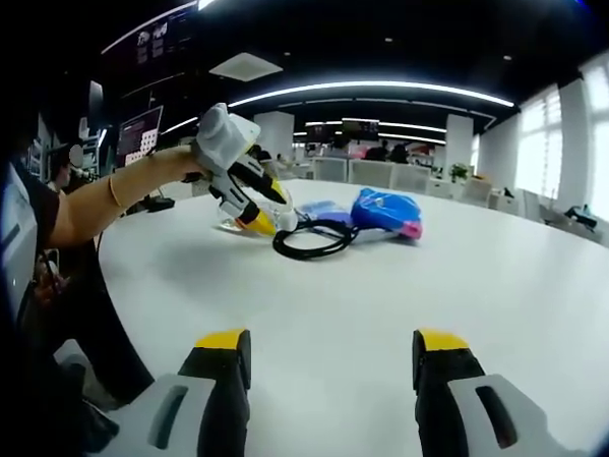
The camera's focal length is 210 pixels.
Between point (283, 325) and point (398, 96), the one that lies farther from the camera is point (398, 96).
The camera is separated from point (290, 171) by 11.7 ft.
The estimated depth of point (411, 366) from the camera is 0.4 ft.
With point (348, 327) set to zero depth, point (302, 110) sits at 17.7 ft.
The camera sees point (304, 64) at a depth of 10.5 ft.
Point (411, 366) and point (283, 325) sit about 0.4 ft from each other.
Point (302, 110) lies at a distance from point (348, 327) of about 21.1 ft.
